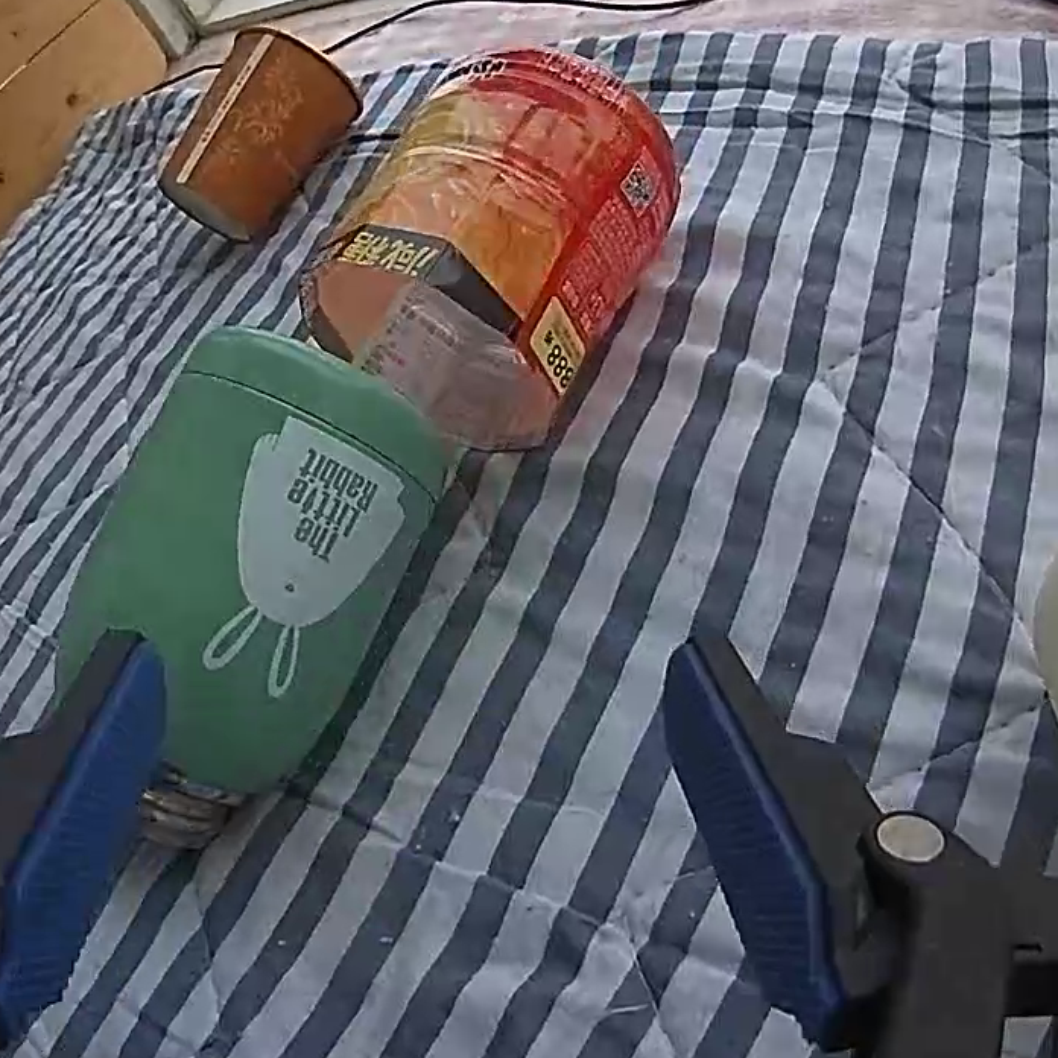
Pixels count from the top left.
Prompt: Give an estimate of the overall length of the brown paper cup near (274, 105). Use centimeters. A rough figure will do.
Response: 9 cm

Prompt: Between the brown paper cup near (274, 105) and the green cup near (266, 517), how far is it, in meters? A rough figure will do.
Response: 0.26 m

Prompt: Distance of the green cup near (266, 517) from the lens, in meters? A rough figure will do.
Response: 0.19 m

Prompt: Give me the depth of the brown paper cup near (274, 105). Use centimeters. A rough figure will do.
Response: 40 cm

